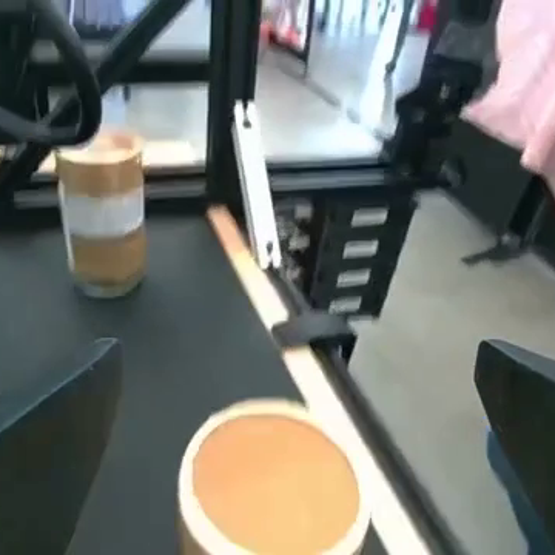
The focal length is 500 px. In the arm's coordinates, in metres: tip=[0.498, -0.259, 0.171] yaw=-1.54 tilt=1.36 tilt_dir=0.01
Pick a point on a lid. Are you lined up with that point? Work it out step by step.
Lid: pixel (272, 472)
Spot straight below the gripper: (270, 520)
Error right in the picture ≈ 0.001 m
Error up in the picture ≈ 0.015 m
Picture right, in the arm's axes = (cos(yaw), sin(yaw)) = (cos(-1.54), sin(-1.54)) = (0.031, -1.000)
Picture up, in the arm's axes = (-sin(yaw), cos(yaw)) = (1.000, 0.031)
Move = error right × picture right + error up × picture up = 0.001 × (0.031, -1.000) + 0.015 × (1.000, 0.031) = (0.015, -0.001) m
New position = tip + move = (0.498, -0.259) + (0.015, -0.001) = (0.513, -0.260) m
Length of the move = √(0.015² + (-0.001)²) = 0.015 m
Lined up (within 0.02 m)? 0.015 < 0.02, so yes
